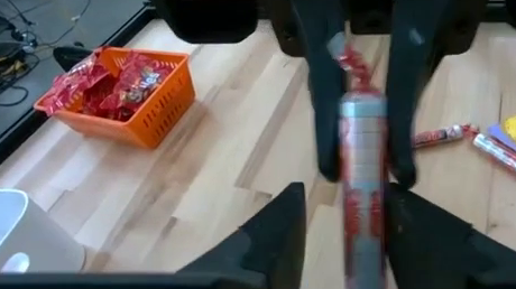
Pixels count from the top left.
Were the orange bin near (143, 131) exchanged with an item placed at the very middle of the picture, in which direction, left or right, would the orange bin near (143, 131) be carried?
Right.
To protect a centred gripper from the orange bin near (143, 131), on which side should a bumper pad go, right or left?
Left.
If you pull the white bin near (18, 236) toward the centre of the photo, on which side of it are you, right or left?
Right.
